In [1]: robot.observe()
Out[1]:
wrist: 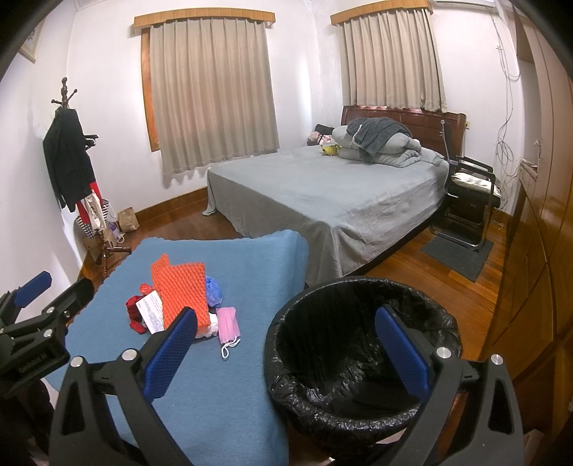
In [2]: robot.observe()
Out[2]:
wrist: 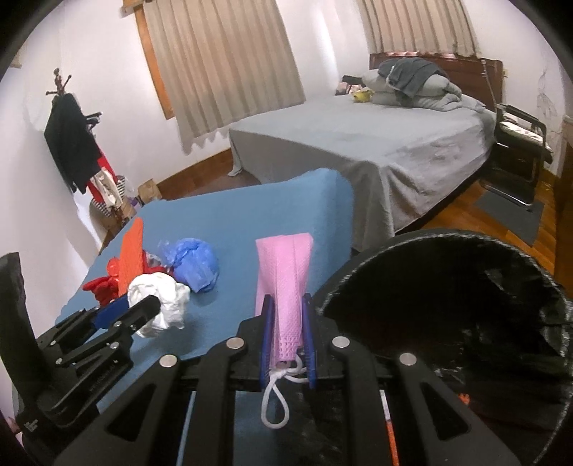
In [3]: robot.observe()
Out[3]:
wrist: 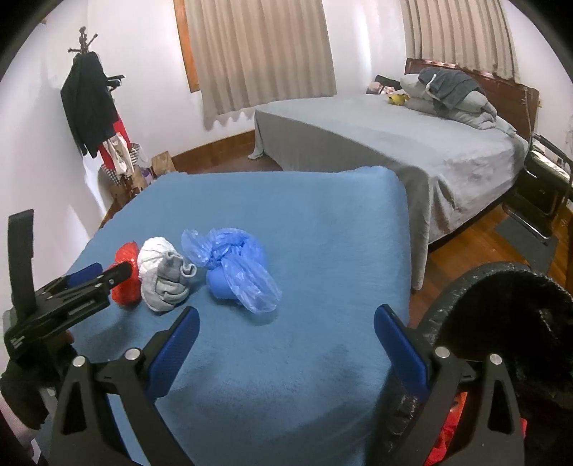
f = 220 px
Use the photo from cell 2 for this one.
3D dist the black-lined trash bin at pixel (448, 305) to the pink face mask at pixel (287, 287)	0.262 m
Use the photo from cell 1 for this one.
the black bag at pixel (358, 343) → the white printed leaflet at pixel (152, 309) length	0.452 m
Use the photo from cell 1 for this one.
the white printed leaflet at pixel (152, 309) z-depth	0.362 m
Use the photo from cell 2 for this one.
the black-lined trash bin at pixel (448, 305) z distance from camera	0.237 m
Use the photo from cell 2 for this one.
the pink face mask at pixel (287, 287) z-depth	0.117 m
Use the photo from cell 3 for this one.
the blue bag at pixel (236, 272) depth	0.185 m
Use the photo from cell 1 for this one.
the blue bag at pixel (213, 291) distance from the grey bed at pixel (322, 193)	0.804 m
